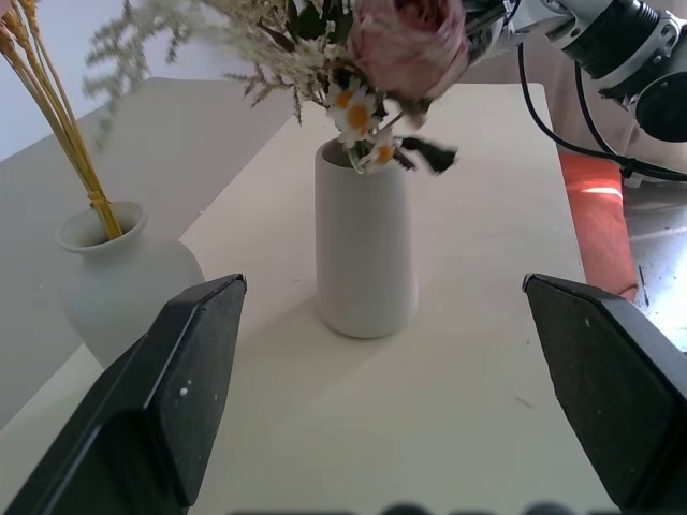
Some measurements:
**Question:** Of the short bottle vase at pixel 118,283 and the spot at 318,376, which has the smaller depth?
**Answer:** The short bottle vase at pixel 118,283.

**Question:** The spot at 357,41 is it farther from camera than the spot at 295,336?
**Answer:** No.

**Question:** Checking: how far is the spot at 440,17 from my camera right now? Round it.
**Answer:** About 17 centimetres.

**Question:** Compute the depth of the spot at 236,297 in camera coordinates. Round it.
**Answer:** About 9 centimetres.

